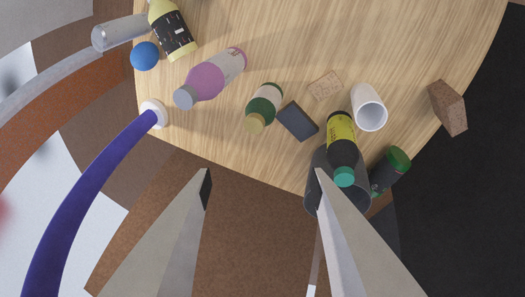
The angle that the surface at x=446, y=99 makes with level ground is 90°.
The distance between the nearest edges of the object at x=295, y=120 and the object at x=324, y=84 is 1.4 in.
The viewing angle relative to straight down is 43°.
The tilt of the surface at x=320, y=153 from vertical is 5°.
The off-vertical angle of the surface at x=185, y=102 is 90°.
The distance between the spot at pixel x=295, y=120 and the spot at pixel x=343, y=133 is 4.2 in.
